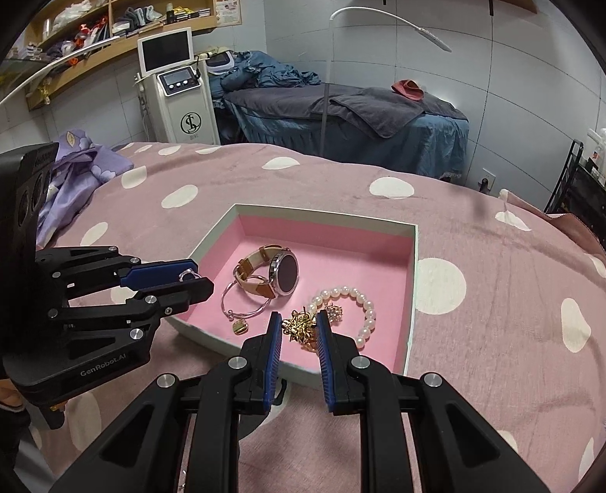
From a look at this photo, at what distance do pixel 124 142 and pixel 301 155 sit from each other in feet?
5.538

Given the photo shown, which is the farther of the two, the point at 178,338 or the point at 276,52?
the point at 276,52

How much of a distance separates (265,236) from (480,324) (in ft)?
0.813

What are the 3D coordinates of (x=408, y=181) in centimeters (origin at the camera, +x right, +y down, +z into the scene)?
(16.8, -10.5, 34.4)

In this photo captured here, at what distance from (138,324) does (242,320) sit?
0.372ft

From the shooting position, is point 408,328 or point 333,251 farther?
point 333,251

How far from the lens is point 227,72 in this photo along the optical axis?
4.577 ft

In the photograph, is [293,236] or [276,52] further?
[276,52]

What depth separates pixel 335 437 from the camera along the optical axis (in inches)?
4.79

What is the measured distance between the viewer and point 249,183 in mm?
369

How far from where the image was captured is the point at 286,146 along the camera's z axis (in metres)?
1.107

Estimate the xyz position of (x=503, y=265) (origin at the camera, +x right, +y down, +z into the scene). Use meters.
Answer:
(0.224, 0.018, 0.194)

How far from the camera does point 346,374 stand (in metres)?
0.075

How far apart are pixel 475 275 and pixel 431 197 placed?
0.146 meters

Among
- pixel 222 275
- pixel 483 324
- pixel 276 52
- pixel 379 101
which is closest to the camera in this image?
pixel 483 324

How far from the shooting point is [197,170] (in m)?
0.427

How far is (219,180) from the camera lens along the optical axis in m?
0.391

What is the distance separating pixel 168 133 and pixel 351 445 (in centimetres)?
148.0

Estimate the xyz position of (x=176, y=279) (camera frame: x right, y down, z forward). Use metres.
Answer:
(-0.092, 0.023, 0.155)

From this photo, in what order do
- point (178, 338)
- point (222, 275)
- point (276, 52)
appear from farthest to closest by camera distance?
1. point (276, 52)
2. point (222, 275)
3. point (178, 338)

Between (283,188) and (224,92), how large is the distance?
169.7 cm

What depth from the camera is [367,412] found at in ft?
0.179

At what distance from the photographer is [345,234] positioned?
9.32 inches
